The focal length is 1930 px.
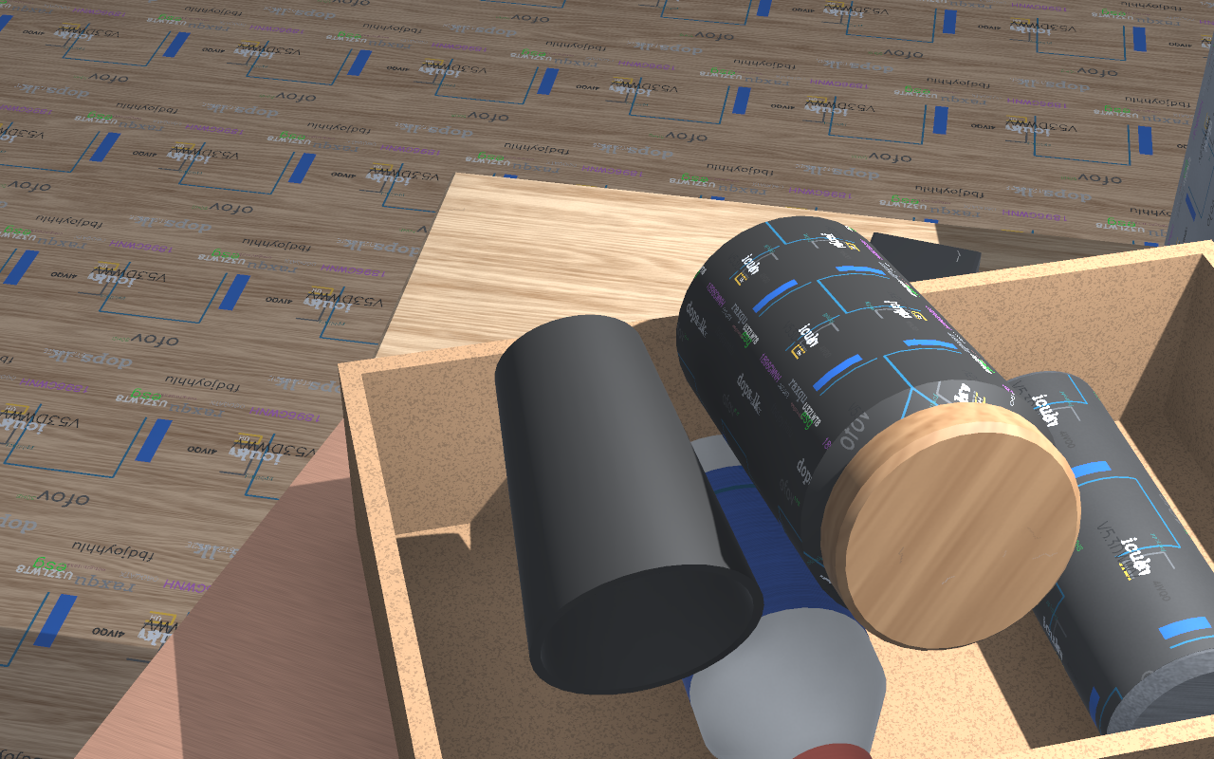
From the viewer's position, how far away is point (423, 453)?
24.86 inches

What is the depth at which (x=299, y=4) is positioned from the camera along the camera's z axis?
229.4 centimetres

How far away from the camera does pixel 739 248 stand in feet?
1.91

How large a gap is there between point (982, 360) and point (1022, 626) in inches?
5.56

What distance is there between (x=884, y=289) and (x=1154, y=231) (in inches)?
58.41

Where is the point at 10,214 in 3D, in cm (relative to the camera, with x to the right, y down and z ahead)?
(-60.5, -16.7, 195.9)

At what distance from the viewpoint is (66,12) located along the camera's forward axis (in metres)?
2.28

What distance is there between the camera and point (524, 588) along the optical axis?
1.727ft

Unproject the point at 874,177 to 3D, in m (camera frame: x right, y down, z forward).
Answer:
(0.280, -0.211, 2.016)

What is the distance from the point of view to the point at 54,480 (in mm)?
1657

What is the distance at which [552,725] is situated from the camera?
1.932 feet

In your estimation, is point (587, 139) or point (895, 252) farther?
point (587, 139)

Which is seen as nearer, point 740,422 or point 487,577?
point 740,422

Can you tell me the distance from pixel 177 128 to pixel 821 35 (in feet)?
2.43

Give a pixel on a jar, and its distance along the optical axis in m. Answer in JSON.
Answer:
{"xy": [877, 435], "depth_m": 0.481}

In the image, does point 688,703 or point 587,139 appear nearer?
point 688,703

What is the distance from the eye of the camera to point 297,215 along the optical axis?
1960 millimetres

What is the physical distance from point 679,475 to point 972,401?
0.278 ft
